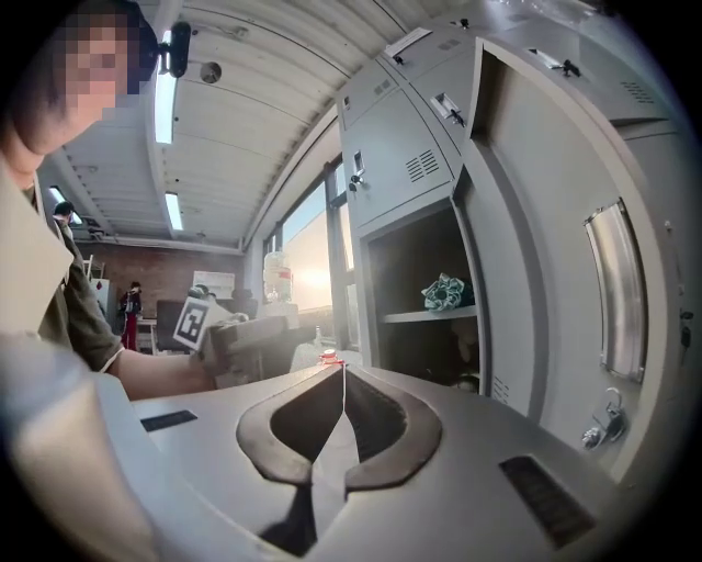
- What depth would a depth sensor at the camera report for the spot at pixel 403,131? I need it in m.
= 0.34
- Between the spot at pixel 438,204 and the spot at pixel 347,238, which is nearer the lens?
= spot at pixel 438,204
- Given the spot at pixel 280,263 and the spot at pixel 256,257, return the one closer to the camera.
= spot at pixel 280,263
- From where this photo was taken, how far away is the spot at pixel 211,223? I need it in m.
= 3.06
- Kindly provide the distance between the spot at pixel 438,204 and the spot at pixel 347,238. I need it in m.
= 1.39
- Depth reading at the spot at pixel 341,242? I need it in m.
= 1.68
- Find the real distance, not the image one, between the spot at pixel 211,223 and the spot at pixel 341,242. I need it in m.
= 3.54
